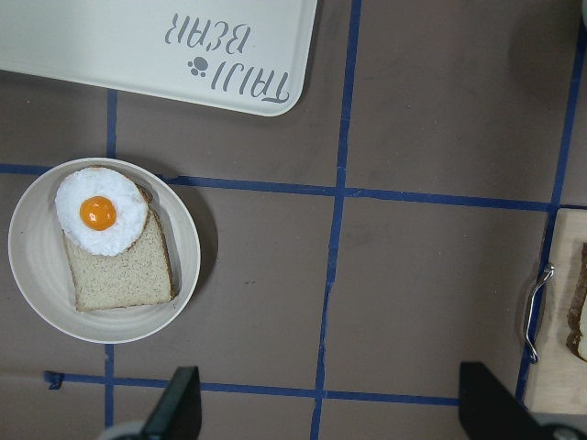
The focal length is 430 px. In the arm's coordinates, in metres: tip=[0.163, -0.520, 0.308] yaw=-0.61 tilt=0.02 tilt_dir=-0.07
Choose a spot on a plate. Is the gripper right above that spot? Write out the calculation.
Plate: pixel (39, 265)
Where the gripper would land: (302, 243)
Gap right in the image: about -0.287 m
Gap up in the image: about -0.017 m
Image right, in the arm's axes = (cos(yaw), sin(yaw)) = (cos(-0.61), sin(-0.61)) = (0.820, -0.573)
Image up, in the arm's axes = (-sin(yaw), cos(yaw)) = (0.573, 0.820)
Move = gap right * image right + gap up * image up = -0.287 * (0.820, -0.573) + (-0.017) * (0.573, 0.820) = (-0.245, 0.151) m
New position = tip + move = (0.163, -0.520) + (-0.245, 0.151) = (-0.082, -0.369) m
Distance to move = sqrt((-0.245)^2 + 0.151^2) = 0.288 m
Lined up (within 0.02 m)? 0.288 >= 0.02, so no
